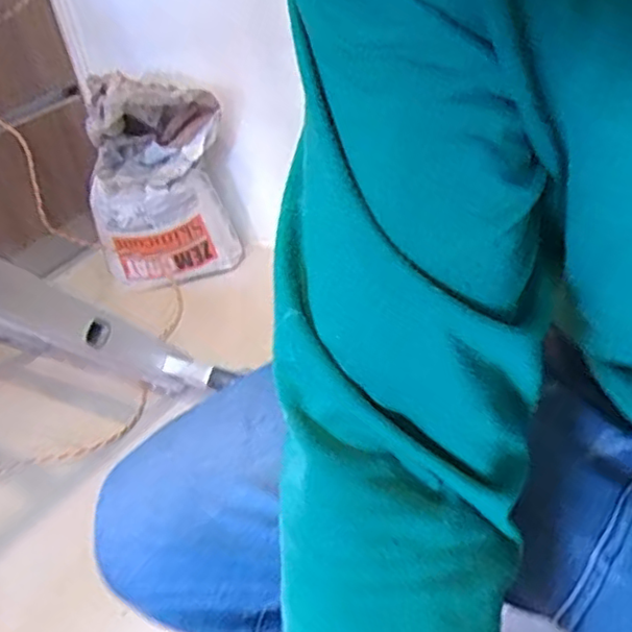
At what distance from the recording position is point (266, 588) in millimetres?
401

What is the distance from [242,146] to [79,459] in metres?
0.700

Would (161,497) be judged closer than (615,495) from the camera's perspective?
No

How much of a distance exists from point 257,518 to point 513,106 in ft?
0.900

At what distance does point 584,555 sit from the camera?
0.328 metres

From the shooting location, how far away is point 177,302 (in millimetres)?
1214

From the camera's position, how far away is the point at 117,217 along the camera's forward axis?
3.806 feet

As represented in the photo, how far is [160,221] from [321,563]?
3.162ft

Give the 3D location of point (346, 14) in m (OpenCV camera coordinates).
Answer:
(0.010, -0.094, 0.205)

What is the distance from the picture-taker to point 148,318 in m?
1.185

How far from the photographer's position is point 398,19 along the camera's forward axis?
19.7 cm

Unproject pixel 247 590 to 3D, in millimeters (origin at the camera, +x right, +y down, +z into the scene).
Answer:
(-41, 165, 397)

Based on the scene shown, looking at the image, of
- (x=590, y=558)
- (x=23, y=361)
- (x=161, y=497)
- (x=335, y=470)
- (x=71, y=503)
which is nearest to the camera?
(x=335, y=470)

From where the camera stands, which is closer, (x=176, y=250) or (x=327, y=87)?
(x=327, y=87)

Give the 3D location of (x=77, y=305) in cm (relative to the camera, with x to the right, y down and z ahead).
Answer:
(-28.1, -1.3, 77.9)

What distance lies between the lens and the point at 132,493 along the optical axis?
0.407 meters

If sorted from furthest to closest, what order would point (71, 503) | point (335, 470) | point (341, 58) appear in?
point (71, 503) > point (335, 470) > point (341, 58)

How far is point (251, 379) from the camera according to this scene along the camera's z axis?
0.433 m

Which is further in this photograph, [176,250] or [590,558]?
[176,250]

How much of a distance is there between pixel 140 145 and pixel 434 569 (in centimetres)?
110.0

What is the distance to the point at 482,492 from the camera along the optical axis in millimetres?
254

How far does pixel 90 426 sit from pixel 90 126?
0.515 metres

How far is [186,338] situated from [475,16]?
3.346 feet
